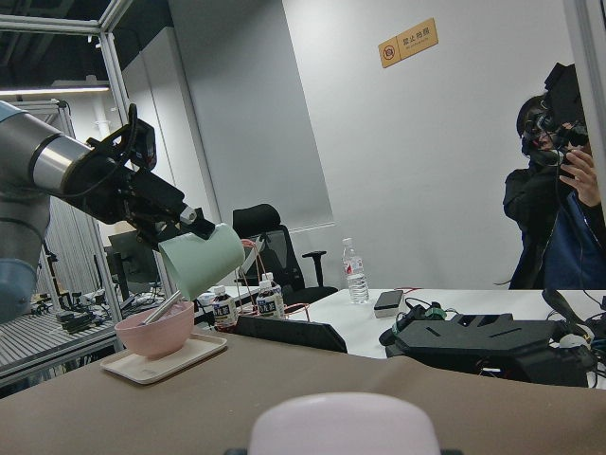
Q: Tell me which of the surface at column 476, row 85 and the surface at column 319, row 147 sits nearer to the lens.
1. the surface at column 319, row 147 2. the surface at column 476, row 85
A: 2
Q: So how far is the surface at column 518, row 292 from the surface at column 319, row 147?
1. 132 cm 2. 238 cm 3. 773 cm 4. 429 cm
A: 2
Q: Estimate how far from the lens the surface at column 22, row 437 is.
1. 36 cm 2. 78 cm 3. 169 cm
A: 2
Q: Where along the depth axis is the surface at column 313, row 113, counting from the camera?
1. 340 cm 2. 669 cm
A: 1
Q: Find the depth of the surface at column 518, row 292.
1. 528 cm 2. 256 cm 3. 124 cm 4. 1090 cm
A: 3
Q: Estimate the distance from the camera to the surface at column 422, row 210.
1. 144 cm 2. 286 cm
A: 2
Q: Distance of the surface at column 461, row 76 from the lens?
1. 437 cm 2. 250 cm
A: 2
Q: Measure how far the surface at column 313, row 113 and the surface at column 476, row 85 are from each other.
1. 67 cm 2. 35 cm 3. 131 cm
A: 3
